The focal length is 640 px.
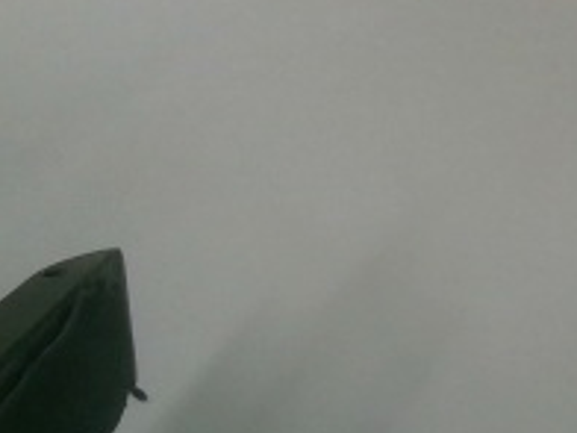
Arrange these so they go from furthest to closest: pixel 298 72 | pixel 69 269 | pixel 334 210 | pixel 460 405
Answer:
pixel 298 72 → pixel 334 210 → pixel 460 405 → pixel 69 269

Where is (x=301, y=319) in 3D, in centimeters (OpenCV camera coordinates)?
(0.3, 2.4, 15.0)

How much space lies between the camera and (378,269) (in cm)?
15.9

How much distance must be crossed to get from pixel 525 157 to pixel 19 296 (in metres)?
0.150

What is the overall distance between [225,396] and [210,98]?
0.274ft

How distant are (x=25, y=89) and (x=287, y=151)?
70 millimetres

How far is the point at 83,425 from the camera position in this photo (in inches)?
3.17

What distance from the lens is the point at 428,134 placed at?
0.185m

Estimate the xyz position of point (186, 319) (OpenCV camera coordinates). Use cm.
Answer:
(-2.3, 2.3, 14.6)

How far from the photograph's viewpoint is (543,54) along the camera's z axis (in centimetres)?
21.1

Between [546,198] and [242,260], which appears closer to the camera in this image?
[242,260]

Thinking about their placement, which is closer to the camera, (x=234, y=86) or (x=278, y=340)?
(x=278, y=340)

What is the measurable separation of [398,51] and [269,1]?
44mm

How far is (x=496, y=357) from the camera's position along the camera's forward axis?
151 mm

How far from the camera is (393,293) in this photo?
6.15 inches

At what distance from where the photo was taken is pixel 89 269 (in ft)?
0.288

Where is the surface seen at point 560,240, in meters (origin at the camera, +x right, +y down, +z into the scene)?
(0.076, 0.007, 0.172)

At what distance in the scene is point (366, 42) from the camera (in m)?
0.202

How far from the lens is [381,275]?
0.519 feet

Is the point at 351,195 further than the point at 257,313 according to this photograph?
Yes

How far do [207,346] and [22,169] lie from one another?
0.064 meters

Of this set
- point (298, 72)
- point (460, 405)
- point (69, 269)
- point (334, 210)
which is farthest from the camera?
point (298, 72)

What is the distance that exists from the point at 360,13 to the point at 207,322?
117 millimetres
